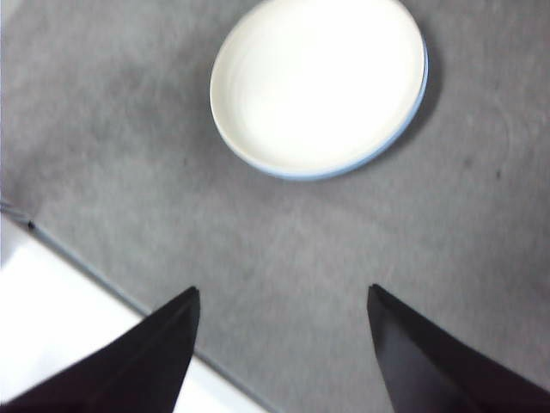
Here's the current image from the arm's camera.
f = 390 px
Question: Camera distance of the blue plate @ 411,117 in cm?
Answer: around 32.3 cm

Question: From where the camera is, is the surface at 259,291 the more distant one compared to the surface at 80,302? (yes/no)
Answer: no

Question: The desk @ 284,249 — depth in cm?
Answer: around 35.3 cm

Question: What is the distance between the camera and the white plate @ 318,81 in cm?
Answer: around 38.6 cm

Question: Quick check: how far is the blue plate @ 411,117 from the white plate @ 318,81 in cm?
Answer: around 10.7 cm

Question: Pick the nearer of the surface at 357,323 and the surface at 180,192.
Answer: the surface at 357,323

